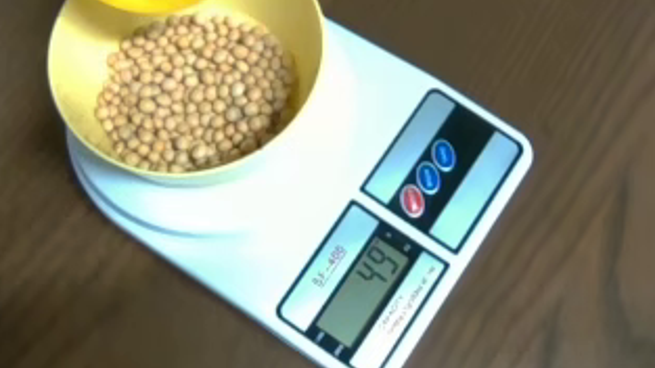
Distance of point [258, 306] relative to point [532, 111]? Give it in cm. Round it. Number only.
18
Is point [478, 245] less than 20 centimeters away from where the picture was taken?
nope
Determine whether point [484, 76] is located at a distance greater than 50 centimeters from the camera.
nope
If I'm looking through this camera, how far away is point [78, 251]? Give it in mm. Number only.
335
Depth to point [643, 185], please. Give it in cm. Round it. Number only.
36
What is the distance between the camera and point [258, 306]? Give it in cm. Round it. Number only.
31
